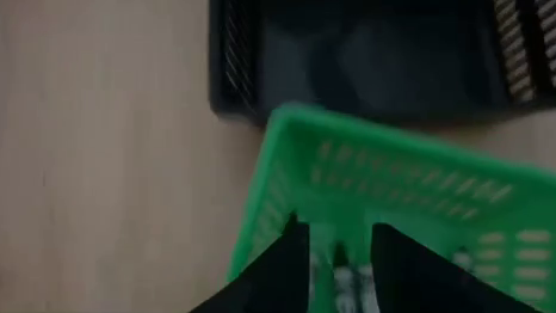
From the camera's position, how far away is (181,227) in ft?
0.586

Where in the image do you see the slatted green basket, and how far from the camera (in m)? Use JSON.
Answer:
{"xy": [520, 226], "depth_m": 0.144}

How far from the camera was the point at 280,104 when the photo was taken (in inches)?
7.62

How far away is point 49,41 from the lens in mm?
206

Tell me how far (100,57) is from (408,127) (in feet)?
0.520

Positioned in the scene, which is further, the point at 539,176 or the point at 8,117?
the point at 8,117

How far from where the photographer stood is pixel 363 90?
0.197 m

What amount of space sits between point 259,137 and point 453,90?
104mm

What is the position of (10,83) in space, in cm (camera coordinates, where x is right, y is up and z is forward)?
(-13.0, 3.6, 20.0)

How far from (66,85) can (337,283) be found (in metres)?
0.161

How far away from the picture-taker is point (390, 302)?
8.5 centimetres

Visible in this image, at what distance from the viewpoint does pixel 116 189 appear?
0.604 feet

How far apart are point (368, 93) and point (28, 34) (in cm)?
17.5

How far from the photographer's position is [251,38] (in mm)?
188

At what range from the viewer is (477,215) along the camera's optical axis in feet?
0.530

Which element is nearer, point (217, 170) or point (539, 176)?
point (539, 176)

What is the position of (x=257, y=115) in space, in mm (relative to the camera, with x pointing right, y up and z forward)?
(-7, 14, 137)
